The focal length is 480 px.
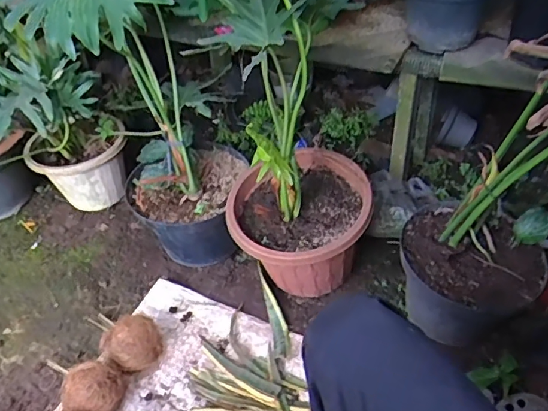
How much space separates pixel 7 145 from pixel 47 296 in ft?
1.31

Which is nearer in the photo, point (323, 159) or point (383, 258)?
point (323, 159)

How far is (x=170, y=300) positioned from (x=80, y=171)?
402mm

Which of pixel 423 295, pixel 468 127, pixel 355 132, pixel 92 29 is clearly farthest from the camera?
pixel 355 132

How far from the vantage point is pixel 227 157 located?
1.15 metres

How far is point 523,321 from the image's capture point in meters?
0.98

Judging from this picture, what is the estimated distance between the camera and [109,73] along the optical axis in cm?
173.0

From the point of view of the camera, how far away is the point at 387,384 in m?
0.40

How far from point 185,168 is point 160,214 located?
0.11 metres

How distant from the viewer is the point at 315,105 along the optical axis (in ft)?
5.24

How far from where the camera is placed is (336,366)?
1.310 feet

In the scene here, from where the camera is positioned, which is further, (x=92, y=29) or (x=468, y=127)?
(x=468, y=127)

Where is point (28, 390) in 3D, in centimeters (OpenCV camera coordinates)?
(-45.9, 34.7, 95.2)

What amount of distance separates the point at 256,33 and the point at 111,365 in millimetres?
650

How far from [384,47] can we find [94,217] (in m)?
0.86

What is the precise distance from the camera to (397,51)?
3.247 ft

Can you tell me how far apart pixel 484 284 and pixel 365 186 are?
299mm

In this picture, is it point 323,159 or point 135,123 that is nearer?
point 323,159

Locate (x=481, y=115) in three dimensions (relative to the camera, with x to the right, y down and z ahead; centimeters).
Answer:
(65.3, -28.4, 144.3)

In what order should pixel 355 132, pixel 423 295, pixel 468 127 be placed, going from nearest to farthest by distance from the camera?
pixel 423 295 → pixel 468 127 → pixel 355 132

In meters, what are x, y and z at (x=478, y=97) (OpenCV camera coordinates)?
(0.600, -0.317, 1.341)

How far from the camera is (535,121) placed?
592 mm

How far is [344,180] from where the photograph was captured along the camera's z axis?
3.324ft
